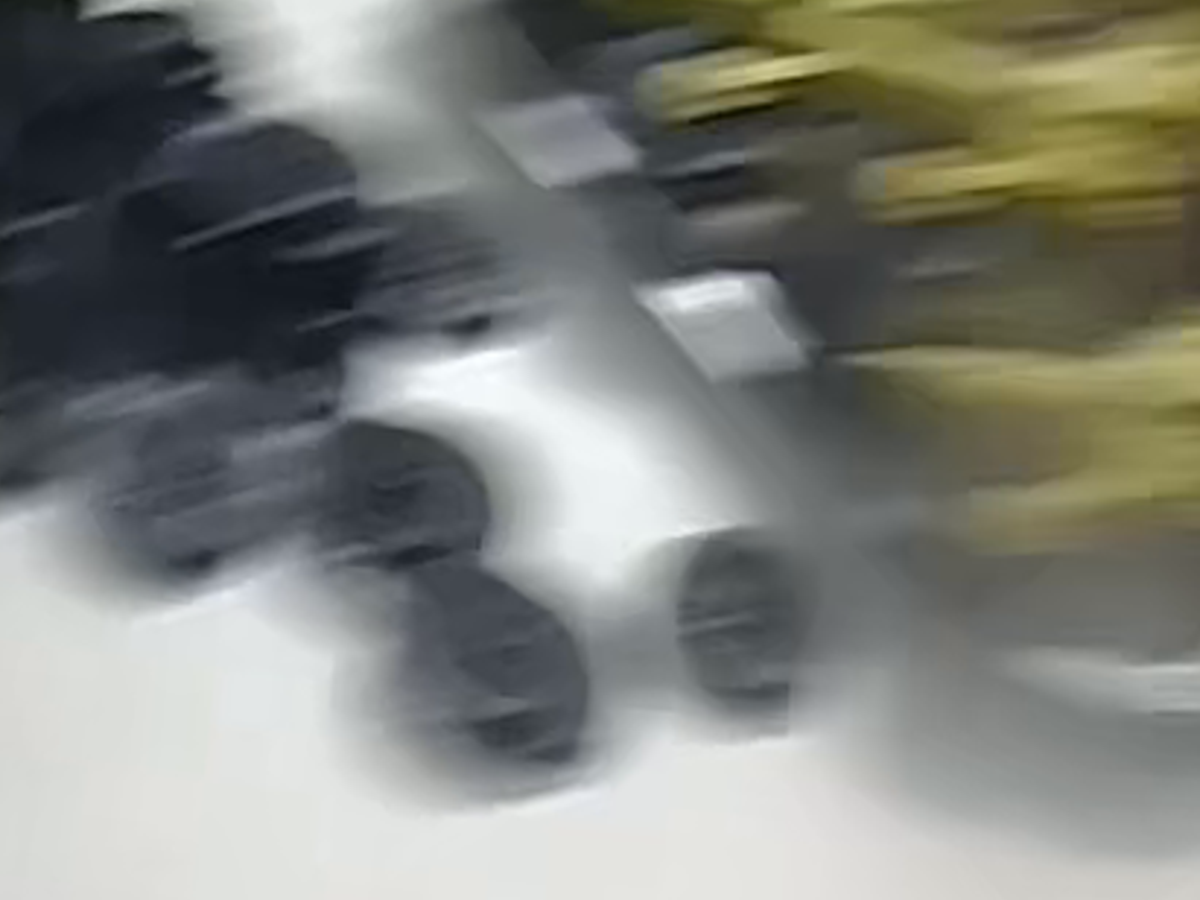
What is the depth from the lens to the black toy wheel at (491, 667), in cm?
40.8
